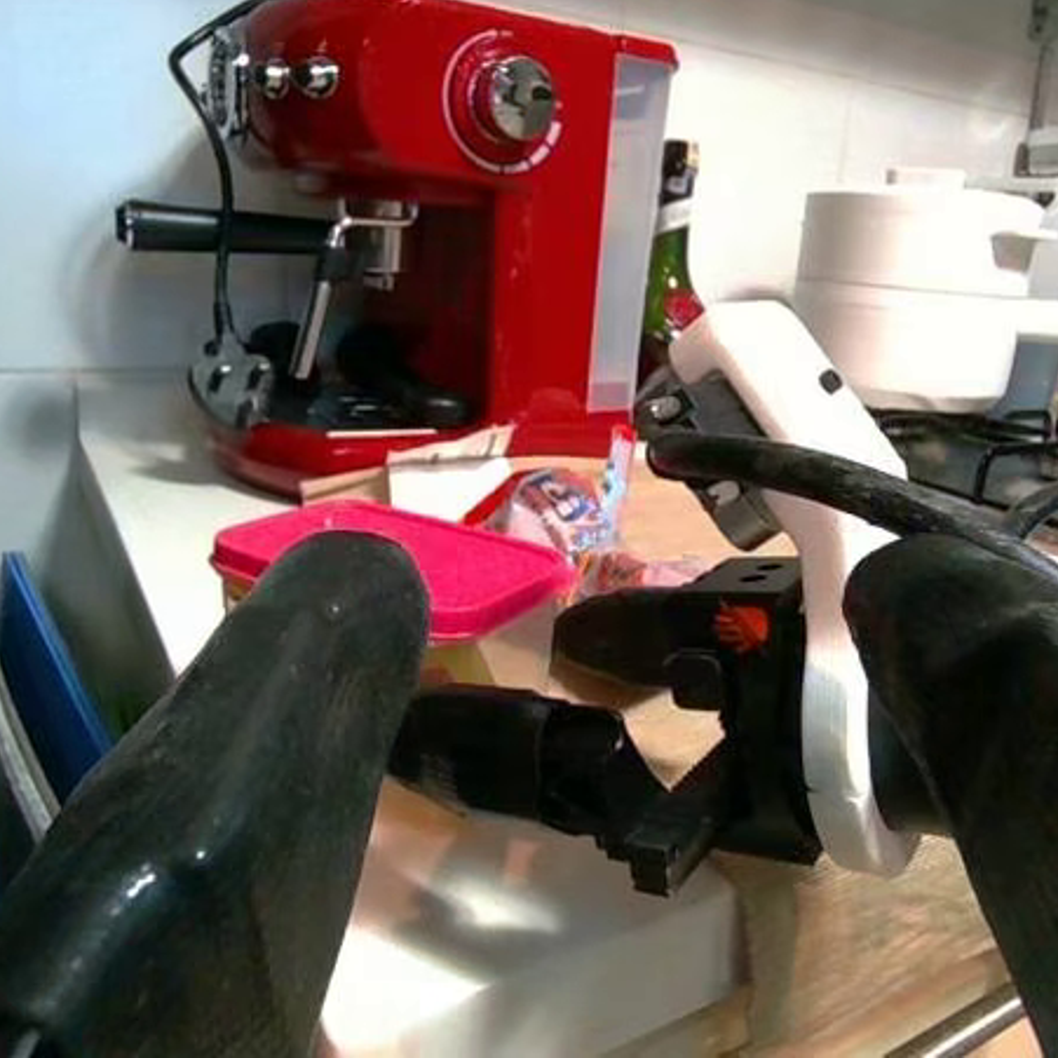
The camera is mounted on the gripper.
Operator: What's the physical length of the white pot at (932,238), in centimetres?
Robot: 17.7 centimetres.
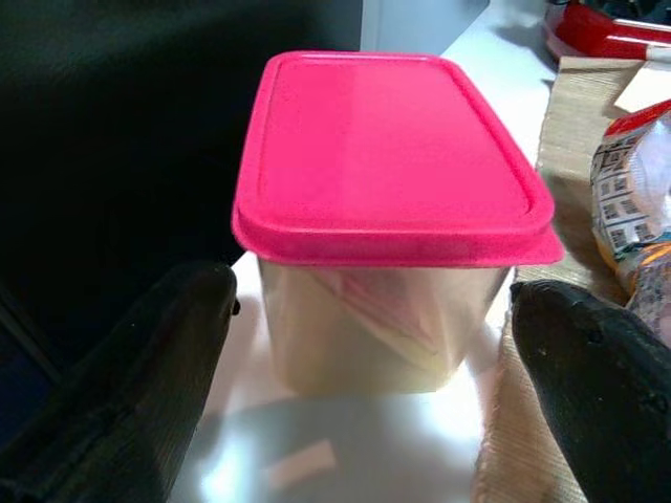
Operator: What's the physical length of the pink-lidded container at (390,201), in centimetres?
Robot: 11.0 centimetres.
